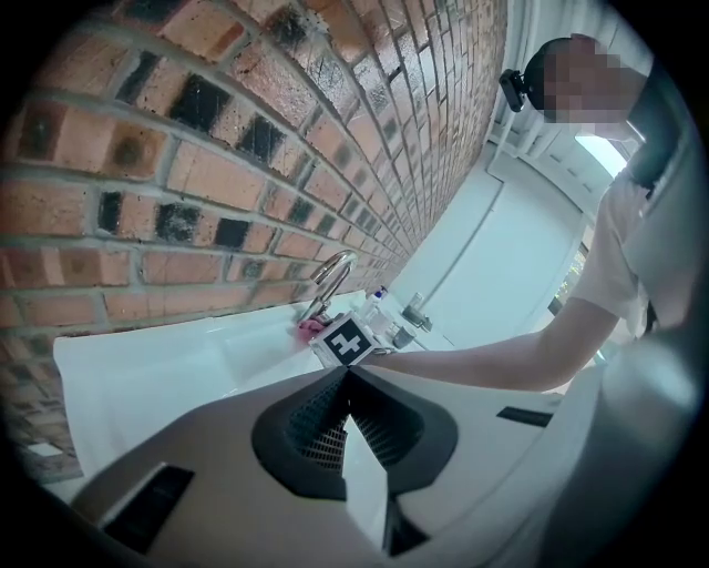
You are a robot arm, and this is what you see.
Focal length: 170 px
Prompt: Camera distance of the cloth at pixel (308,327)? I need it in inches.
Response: 15.8 inches from the camera.

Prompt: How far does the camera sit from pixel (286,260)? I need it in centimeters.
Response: Somewhere near 32.0 centimeters.

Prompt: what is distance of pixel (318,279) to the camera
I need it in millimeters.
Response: It's roughly 281 millimeters from the lens.

